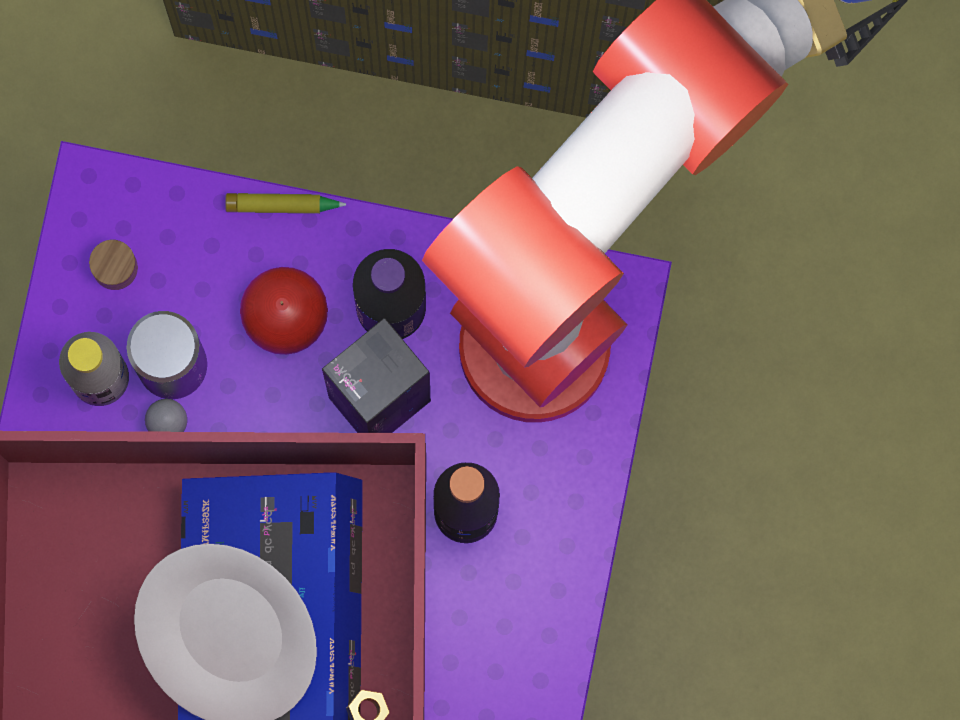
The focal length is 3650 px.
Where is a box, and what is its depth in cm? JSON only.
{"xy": [377, 381], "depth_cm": 324.0}
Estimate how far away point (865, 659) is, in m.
4.175
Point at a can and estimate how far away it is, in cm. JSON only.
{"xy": [167, 354], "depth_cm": 331.7}
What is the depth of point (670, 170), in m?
2.925
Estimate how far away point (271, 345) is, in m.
3.387
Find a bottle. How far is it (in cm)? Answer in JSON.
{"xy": [466, 502], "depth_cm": 320.5}
